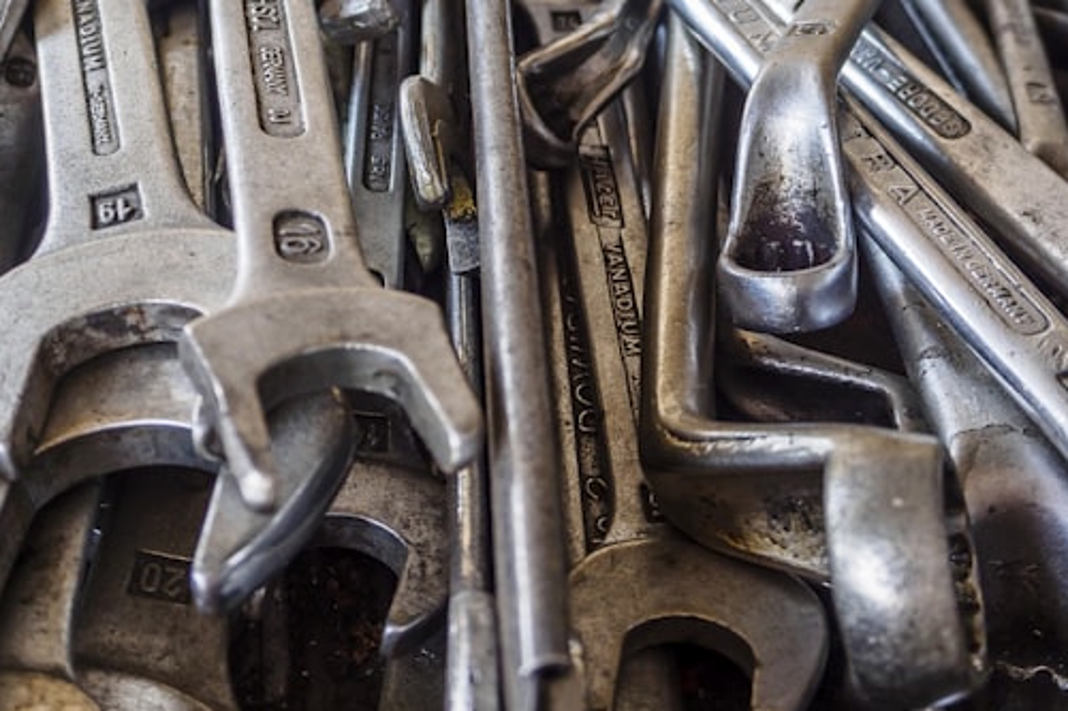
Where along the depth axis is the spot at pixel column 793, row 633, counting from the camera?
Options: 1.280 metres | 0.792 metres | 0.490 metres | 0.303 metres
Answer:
0.303 metres
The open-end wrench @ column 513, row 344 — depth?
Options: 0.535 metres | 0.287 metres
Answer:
0.287 metres
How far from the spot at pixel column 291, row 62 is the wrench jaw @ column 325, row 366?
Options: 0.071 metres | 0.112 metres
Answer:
0.071 metres
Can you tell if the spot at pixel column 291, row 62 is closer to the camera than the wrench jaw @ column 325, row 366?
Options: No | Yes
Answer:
No
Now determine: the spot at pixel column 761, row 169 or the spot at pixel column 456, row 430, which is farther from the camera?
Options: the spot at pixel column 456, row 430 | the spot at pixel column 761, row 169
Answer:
the spot at pixel column 761, row 169
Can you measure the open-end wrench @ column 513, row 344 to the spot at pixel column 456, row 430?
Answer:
0.016 metres
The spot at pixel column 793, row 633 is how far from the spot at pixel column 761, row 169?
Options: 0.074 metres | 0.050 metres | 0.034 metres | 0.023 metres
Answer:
0.074 metres
